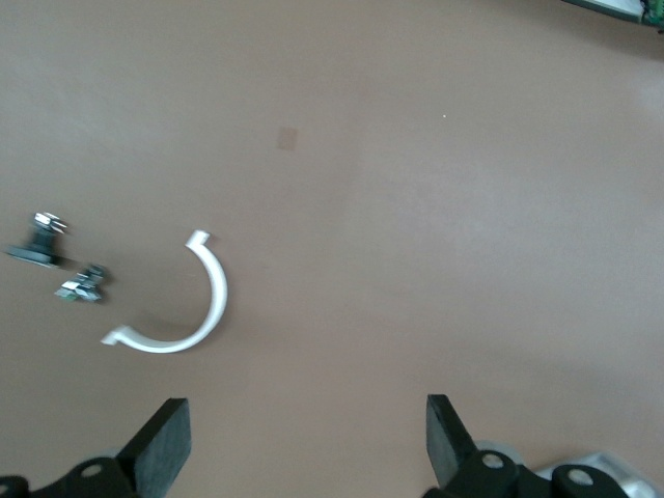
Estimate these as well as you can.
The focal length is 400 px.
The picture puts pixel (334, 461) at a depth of 578mm.
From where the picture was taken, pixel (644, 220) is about 569mm away.
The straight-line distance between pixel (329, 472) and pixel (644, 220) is 580mm.
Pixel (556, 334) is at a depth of 577mm.
